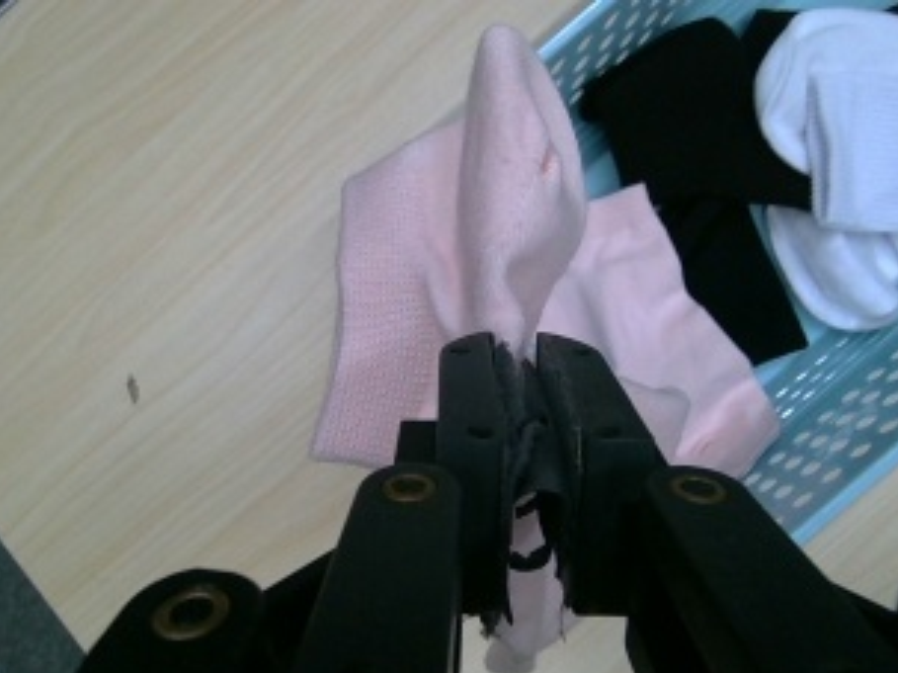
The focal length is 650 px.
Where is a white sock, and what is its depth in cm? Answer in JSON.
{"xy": [840, 268], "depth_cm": 30.3}
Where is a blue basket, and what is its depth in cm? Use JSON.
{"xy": [866, 392], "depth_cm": 29.1}
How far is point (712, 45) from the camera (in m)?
0.304
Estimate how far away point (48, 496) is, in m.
0.352
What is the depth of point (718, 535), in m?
0.065
